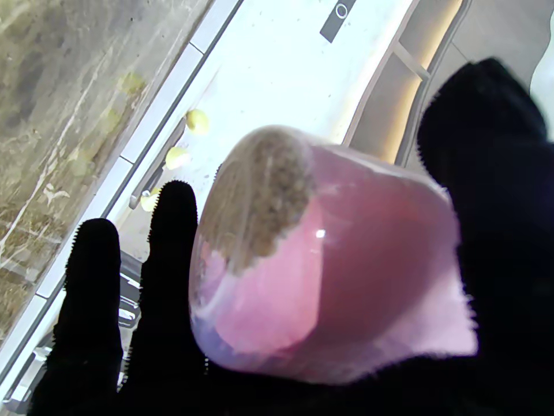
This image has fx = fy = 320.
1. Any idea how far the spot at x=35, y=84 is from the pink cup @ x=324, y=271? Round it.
18 cm
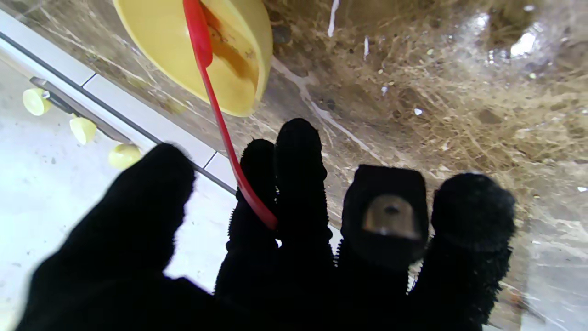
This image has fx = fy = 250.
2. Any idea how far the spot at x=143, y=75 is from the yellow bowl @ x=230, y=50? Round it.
21 cm
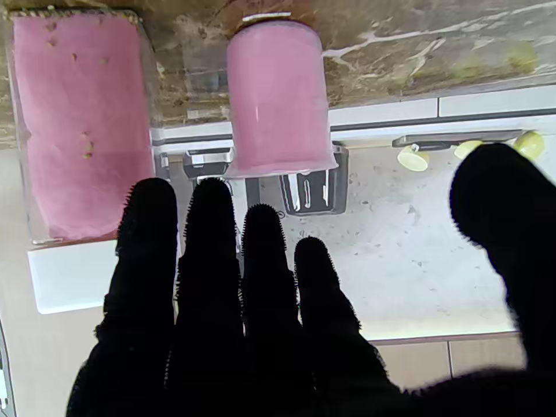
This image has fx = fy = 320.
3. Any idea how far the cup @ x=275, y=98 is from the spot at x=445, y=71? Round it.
21 cm
